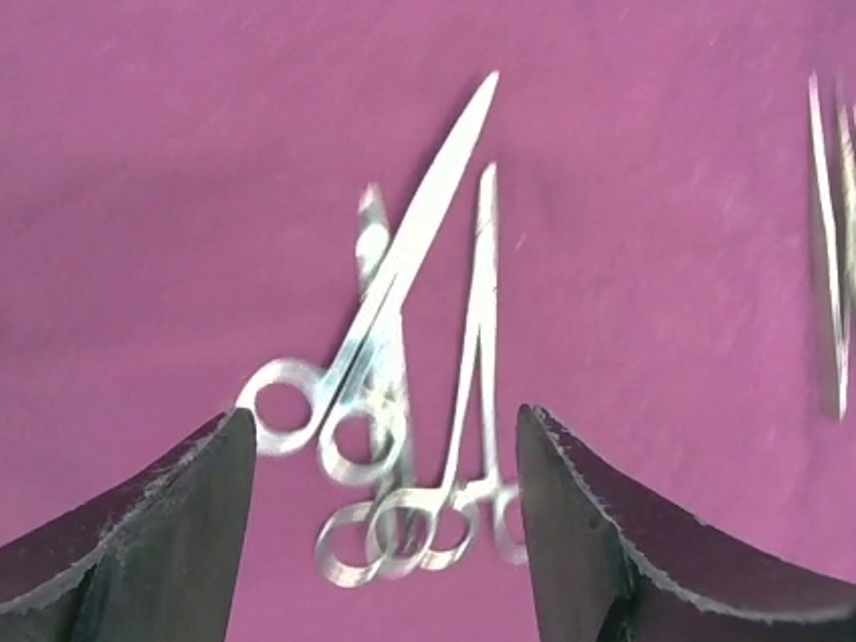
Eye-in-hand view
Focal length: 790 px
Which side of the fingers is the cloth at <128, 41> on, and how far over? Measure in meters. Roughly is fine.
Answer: Just about 0.08 meters to the left.
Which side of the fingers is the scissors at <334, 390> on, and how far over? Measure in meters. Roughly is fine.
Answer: Just about 0.02 meters to the left.
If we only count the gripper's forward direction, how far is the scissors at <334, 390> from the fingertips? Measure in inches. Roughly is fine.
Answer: Close to 3 inches.
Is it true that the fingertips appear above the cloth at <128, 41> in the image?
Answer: No.
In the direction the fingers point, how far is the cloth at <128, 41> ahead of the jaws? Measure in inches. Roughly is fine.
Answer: Roughly 5 inches.
